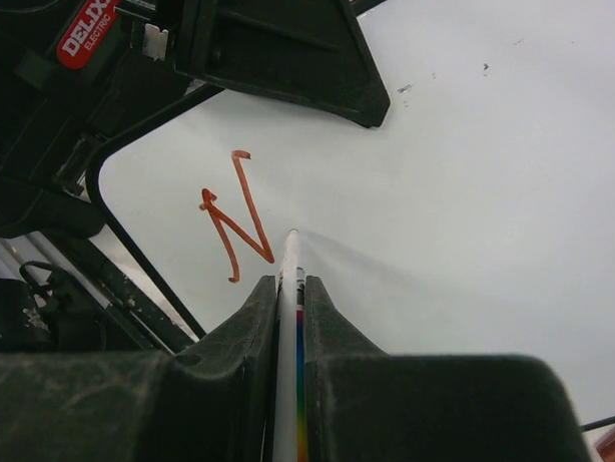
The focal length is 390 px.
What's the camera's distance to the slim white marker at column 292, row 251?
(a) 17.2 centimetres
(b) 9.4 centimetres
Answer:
a
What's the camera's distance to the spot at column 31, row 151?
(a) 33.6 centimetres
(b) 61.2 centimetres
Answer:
a
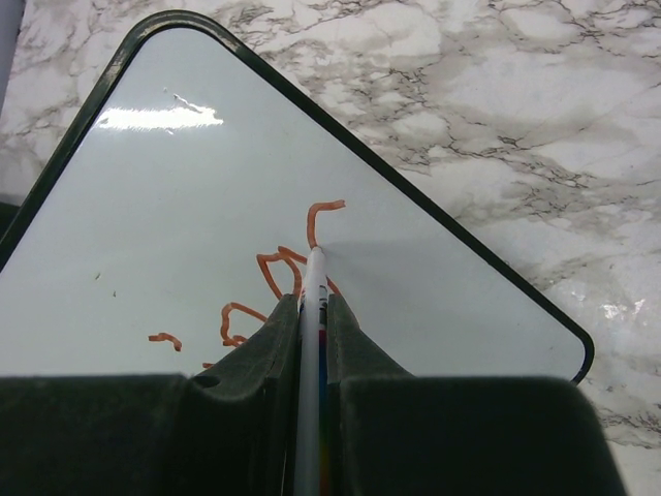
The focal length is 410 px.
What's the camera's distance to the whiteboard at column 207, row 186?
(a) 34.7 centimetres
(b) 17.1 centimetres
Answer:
b
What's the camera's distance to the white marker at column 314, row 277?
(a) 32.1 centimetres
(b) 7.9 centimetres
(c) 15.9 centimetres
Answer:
c
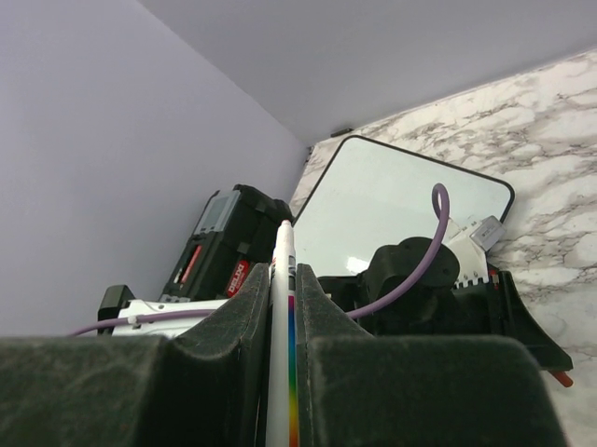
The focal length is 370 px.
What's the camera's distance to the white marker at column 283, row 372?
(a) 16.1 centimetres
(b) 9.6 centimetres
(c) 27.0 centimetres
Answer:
b
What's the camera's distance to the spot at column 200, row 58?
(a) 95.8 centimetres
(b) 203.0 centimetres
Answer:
a
